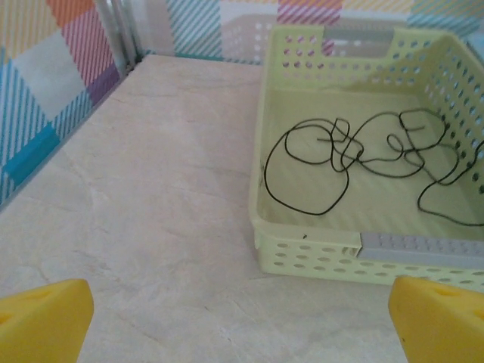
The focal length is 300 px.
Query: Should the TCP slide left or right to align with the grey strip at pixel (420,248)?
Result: I'm going with right.
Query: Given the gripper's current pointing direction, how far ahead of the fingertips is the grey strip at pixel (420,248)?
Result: 59 mm ahead.
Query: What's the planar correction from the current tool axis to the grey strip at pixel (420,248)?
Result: Shift 98 mm to the right and 29 mm down.
